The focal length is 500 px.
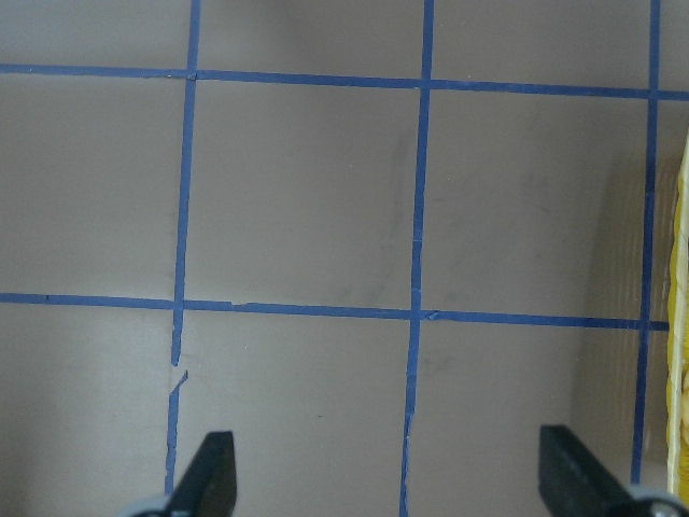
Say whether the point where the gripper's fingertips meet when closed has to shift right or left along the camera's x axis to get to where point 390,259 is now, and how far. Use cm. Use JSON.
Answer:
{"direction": "right", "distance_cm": 3.3}

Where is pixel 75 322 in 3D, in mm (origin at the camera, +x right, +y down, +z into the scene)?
(-275, 64, 509)

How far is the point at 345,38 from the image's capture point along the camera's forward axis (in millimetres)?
512

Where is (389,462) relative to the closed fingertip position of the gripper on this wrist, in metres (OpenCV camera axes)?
(0.032, 0.147, 0.346)

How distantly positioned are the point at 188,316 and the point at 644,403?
47.2cm

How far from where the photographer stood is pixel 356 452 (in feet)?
1.661

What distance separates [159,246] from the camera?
510mm

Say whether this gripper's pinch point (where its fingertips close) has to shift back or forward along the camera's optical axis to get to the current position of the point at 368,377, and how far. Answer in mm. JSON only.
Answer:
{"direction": "forward", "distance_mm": 347}

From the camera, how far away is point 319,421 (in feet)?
1.662

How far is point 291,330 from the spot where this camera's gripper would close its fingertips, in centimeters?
35.5

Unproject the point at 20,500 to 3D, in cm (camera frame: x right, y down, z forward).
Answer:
(-33.1, 24.5, 50.5)

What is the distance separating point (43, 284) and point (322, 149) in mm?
317

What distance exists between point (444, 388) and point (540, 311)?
0.412 feet

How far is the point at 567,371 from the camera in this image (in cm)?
50.7

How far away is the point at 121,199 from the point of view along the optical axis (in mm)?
511

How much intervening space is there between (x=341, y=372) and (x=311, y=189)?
18.9cm

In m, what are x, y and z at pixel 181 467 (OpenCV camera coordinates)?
(-0.167, 0.211, 0.506)

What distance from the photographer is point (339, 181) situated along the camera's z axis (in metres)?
0.510

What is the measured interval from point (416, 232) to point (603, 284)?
0.198 m

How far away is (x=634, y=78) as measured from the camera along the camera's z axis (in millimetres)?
510

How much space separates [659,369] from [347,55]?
1.482 feet

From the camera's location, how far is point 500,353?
0.508 metres
